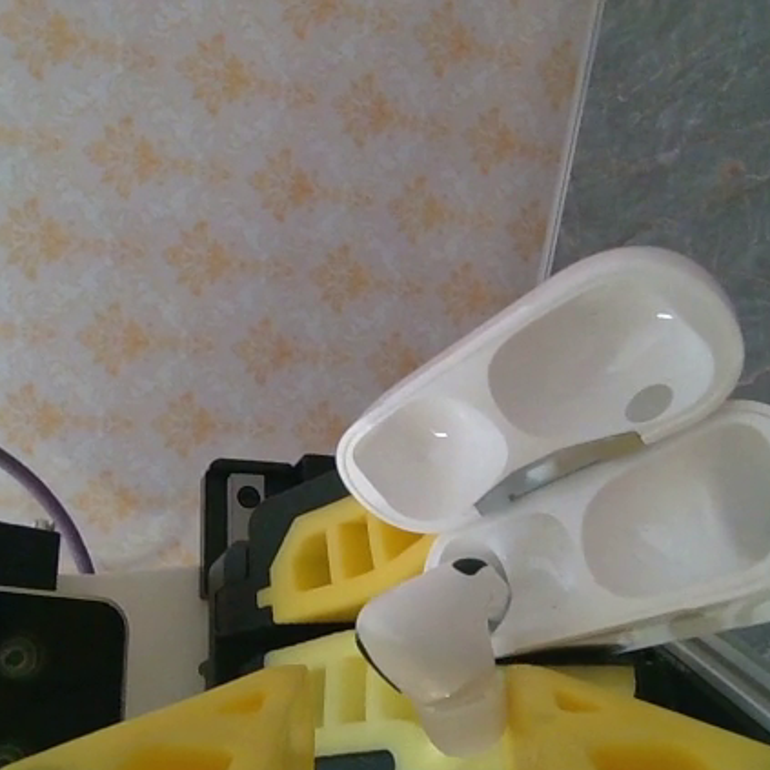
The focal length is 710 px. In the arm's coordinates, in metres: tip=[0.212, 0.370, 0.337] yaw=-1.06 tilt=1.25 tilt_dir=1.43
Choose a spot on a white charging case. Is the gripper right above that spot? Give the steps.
White charging case: at (572, 377)
Where the gripper would land: right of the picture
Gap right in the picture ~ 0.013 m, after correcting for the viewing angle (in raw pixels, the point is left of the landing spot)
Gap up in the picture ~ 0.042 m
Picture right, in the arm's axes = (cos(yaw), sin(yaw)) = (cos(-1.06), sin(-1.06)) = (0.489, -0.872)
Picture up, in the arm's axes = (-sin(yaw), cos(yaw)) = (0.872, 0.489)
Move = gap right * picture right + gap up * picture up = 0.013 * (0.489, -0.872) + 0.042 * (0.872, 0.489) = (0.043, 0.009) m
New position = tip + move = (0.212, 0.370) + (0.043, 0.009) = (0.255, 0.379) m
Distance to move = sqrt(0.043**2 + 0.009**2) = 0.044 m
Lined up (within 0.02 m)? 0.044 >= 0.02, so no
